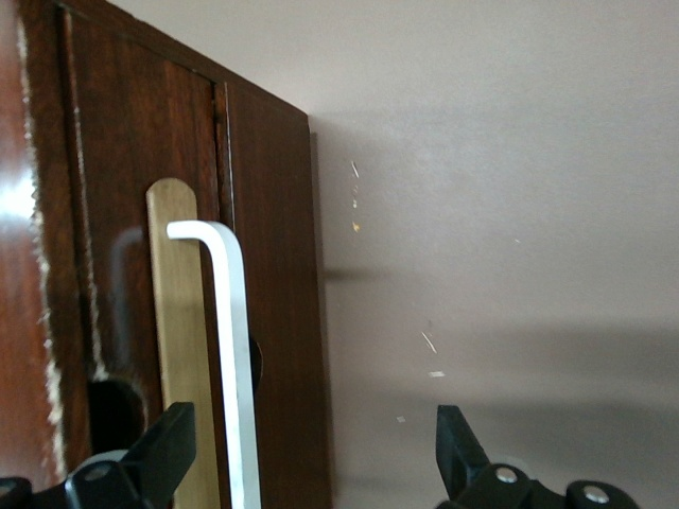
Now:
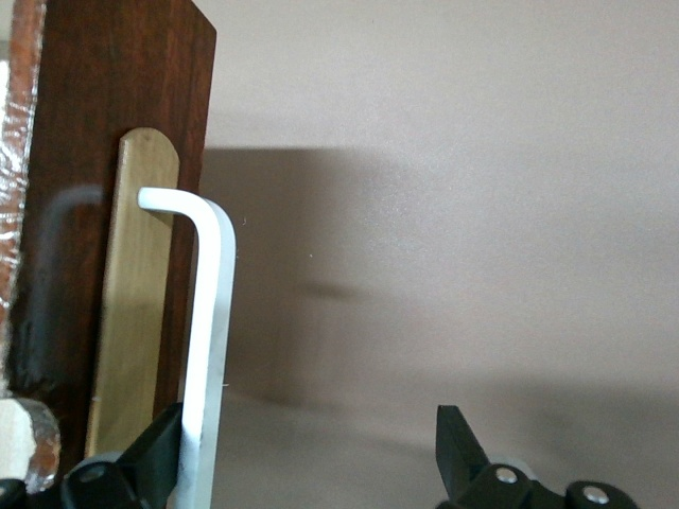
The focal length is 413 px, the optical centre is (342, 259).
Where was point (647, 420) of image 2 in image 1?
out of view
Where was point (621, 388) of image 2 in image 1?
out of view
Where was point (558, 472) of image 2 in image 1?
out of view
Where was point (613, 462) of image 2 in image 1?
out of view
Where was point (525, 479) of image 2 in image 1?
on the gripper
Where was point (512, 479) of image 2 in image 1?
on the gripper
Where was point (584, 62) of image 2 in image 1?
out of view
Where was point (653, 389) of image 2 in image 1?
out of view
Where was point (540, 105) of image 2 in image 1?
out of view
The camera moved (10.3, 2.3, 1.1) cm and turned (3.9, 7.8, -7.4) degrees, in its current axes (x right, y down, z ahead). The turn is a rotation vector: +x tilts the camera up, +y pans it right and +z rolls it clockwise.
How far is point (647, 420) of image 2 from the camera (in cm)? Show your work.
Match in image 1: out of view, so can't triangulate
Estimated depth ≈ 22.5 cm
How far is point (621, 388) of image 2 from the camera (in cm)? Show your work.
Match in image 1: out of view, so can't triangulate
Estimated depth ≈ 22.8 cm
